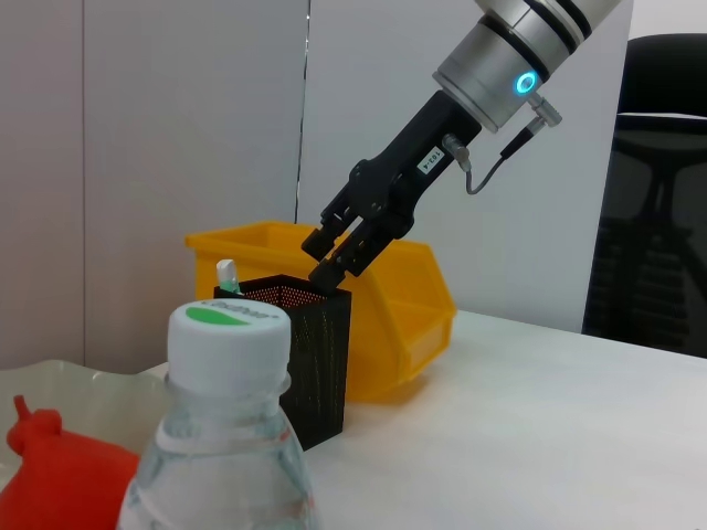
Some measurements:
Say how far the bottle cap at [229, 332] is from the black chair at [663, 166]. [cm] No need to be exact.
167 cm or so.
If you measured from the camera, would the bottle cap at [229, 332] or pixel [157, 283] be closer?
That would be the bottle cap at [229, 332].
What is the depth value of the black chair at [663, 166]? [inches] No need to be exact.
Close to 64 in.
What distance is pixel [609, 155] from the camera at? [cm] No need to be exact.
Around 81 cm.
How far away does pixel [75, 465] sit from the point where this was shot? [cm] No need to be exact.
It's about 32 cm away.
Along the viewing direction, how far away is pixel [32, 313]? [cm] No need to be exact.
Around 54 cm.
